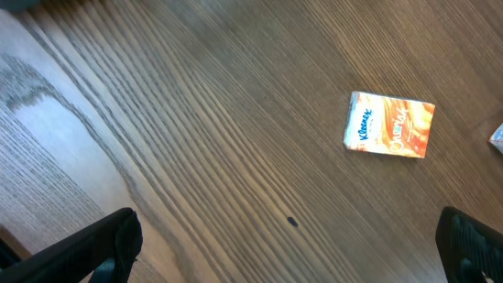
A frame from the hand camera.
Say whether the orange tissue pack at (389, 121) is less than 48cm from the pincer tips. Yes
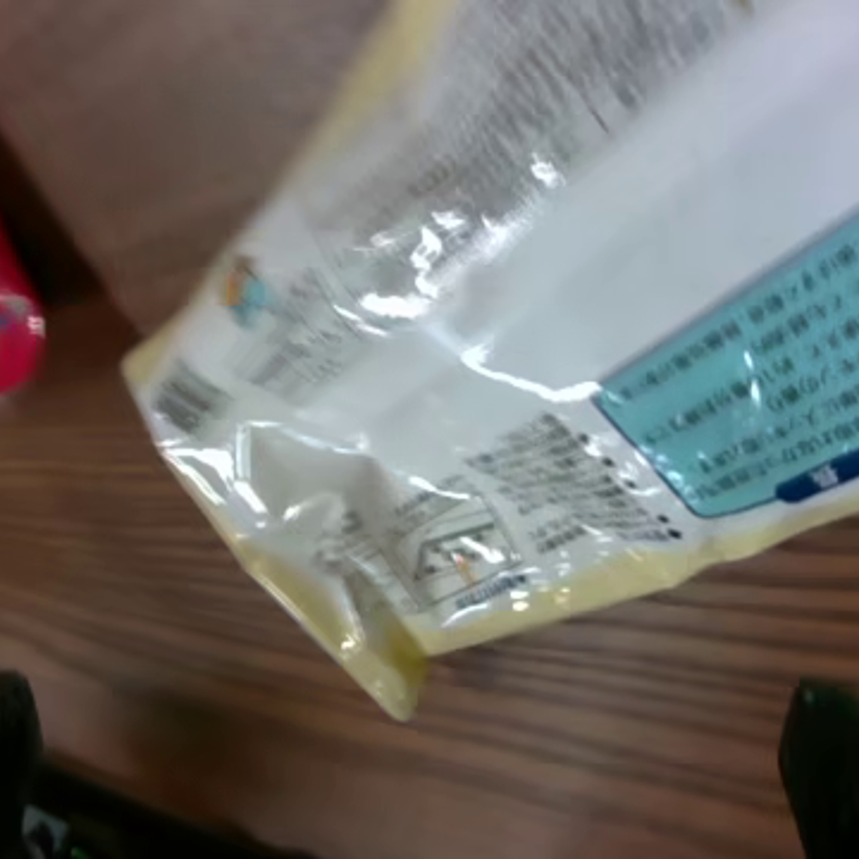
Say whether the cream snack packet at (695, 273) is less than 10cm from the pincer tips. Yes
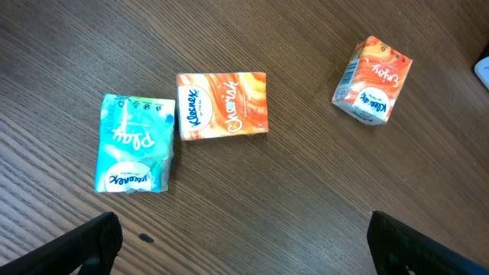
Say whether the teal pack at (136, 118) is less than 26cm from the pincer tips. Yes
